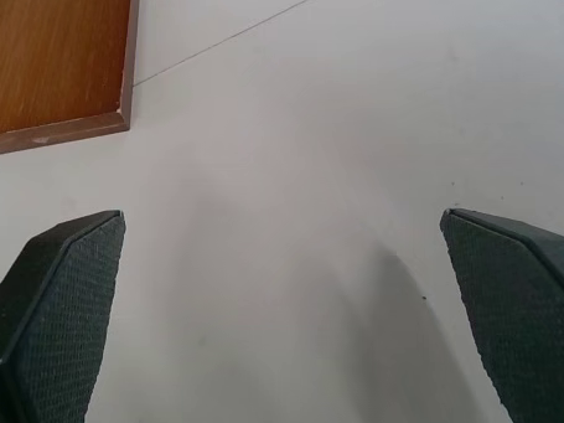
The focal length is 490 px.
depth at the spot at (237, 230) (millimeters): 139
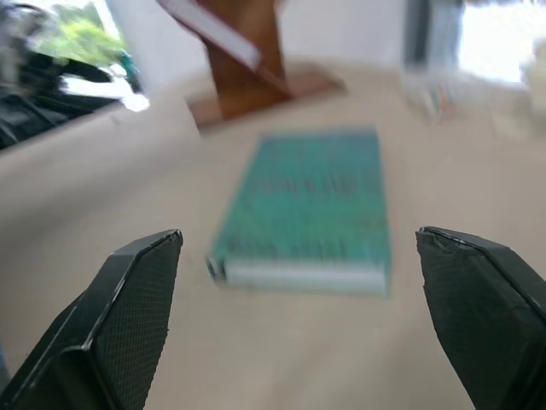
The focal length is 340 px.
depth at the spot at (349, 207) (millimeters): 254
